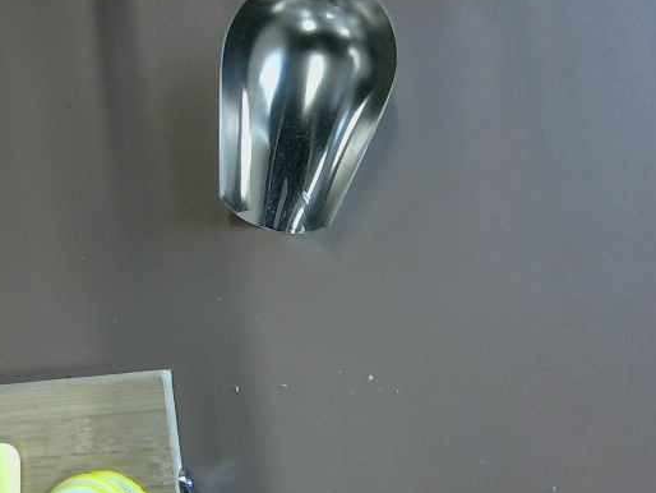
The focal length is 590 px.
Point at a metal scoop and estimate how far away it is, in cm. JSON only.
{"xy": [310, 45], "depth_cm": 33.2}
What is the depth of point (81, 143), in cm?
37.5
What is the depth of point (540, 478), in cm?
34.1
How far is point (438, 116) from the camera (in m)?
0.355
